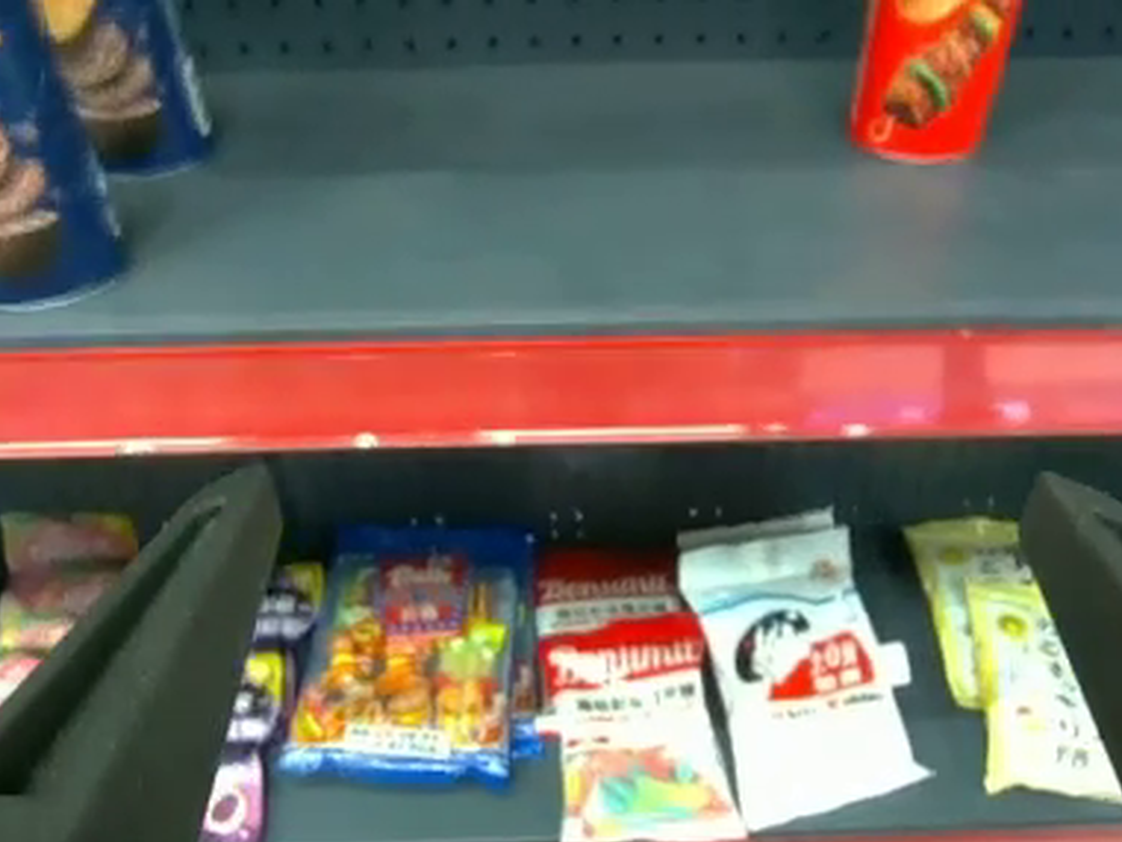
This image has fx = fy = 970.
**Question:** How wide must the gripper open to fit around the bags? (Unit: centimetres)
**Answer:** I'd say 10.3 cm.

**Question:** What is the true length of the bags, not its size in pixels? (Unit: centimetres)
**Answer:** Approximately 16.1 cm.

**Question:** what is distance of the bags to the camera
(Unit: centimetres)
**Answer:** 70.4 cm from the camera.

